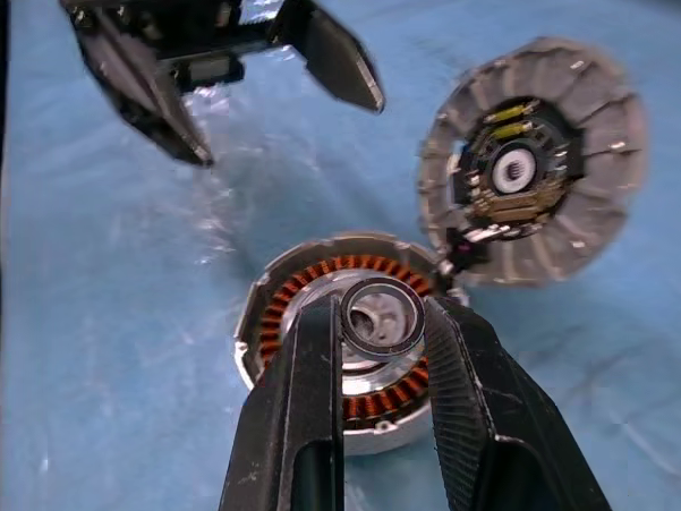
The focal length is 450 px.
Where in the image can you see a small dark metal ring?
(382, 349)

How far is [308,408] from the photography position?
0.064 m

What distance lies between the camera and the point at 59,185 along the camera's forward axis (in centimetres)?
30.8

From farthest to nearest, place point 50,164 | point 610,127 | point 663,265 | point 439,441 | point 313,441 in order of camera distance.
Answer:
point 50,164 > point 663,265 > point 610,127 > point 439,441 > point 313,441

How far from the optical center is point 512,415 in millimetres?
64

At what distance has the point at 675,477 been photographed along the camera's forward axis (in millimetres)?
155

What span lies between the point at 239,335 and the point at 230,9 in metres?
0.141

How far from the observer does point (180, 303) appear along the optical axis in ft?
0.755

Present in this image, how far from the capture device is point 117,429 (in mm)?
190

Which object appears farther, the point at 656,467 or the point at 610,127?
the point at 656,467

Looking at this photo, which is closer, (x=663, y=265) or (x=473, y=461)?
(x=473, y=461)

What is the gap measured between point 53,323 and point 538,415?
0.804 ft

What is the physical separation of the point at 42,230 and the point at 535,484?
31.3cm

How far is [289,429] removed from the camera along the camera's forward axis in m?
0.061

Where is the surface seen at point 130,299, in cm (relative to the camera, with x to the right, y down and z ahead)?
(-11.2, 2.4, 23.6)

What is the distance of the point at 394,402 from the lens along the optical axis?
0.136 meters

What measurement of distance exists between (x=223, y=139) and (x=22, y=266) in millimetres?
151

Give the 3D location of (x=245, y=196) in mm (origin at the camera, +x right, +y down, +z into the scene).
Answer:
(-59, -36, 278)
